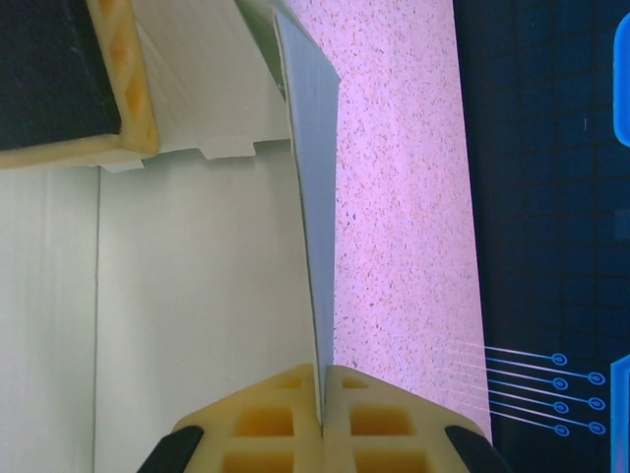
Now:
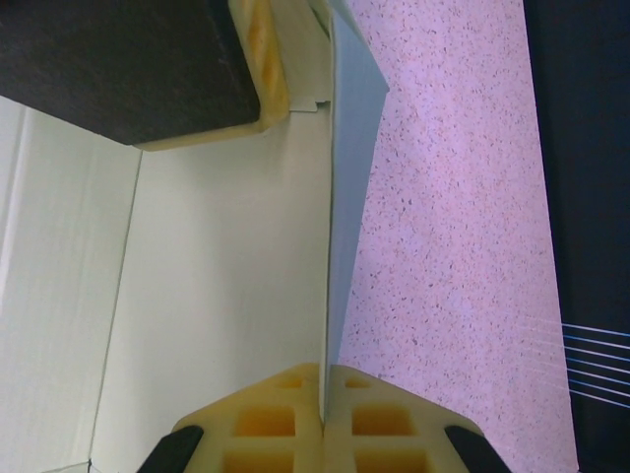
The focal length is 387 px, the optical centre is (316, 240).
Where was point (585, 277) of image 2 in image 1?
[505, 301]
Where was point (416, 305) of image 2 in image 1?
[357, 325]
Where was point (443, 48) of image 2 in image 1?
[389, 69]
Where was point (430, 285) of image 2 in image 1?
[371, 304]
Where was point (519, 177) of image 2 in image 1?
[451, 203]
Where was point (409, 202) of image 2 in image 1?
[354, 217]
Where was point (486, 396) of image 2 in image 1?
hidden
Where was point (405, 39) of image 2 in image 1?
[354, 53]
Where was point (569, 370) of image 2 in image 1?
[490, 391]
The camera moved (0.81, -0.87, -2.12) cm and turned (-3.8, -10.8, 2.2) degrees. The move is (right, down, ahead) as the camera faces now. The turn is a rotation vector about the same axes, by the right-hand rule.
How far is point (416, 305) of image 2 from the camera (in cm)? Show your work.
In image 1: (357, 325)
Lens distortion: small
Without the rotation = (357, 325) rotated by (3.8, 10.8, -2.2) degrees = (435, 298)
Parallax in x = 435 - 416 = 19 px
Pixels from centre = 435 - 316 = 119 px
Depth = (focal length * move right - pixels from centre * move ahead) / parallax = (387 * 0.81 - 119 * (-2.12)) / 19 = (313.47 - (-252.28)) / 19 = 565.75 / 19 = 29.8 cm
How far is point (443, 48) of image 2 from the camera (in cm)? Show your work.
In image 1: (389, 69)
Lens distortion: small
Without the rotation = (389, 69) rotated by (3.8, 10.8, -2.2) degrees = (464, 22)
Parallax in y = 22 - 48 = -26 px
Pixels from centre = 22 - 240 = -218 px
Depth = (focal length * move down - pixels from centre * move ahead) / parallax = (387 * (-0.87) - (-218) * (-2.12)) / (-26) = (-336.69 - 462.16) / (-26) = -798.85 / (-26) = 30.7 cm
